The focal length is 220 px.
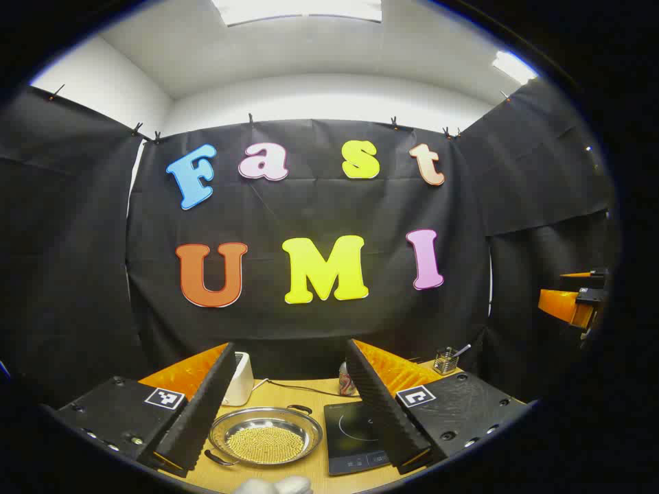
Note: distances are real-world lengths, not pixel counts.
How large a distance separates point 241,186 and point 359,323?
816 mm

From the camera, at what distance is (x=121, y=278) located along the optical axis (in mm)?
578

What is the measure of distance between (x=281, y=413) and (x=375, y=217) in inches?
34.92

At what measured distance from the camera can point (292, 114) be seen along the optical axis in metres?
1.048

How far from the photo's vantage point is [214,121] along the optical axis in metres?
0.967

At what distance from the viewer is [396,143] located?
106.1 centimetres

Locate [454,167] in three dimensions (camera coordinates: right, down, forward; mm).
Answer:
(701, -483, 992)

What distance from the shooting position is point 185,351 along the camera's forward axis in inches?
26.12

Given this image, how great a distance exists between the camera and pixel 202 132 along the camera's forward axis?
86.7 cm

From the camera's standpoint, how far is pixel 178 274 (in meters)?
0.722

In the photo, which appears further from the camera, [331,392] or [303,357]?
[303,357]

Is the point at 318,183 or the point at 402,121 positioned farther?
the point at 402,121

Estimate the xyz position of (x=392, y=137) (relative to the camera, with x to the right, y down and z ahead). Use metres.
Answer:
(0.378, -0.691, 1.064)

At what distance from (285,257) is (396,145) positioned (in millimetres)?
909

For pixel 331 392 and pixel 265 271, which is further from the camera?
pixel 265 271

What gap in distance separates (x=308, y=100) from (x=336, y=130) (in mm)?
399

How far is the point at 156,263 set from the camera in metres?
0.702
